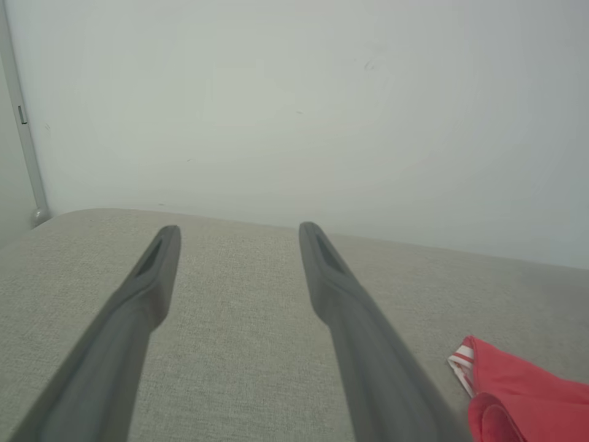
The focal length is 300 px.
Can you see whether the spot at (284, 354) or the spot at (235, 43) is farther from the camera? spot at (235, 43)
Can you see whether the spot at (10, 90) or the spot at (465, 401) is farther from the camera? spot at (10, 90)
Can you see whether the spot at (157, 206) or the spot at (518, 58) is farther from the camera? spot at (157, 206)
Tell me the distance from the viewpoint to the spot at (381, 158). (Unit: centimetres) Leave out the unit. 60.6
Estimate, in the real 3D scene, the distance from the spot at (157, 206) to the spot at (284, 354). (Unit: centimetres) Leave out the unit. 50.9
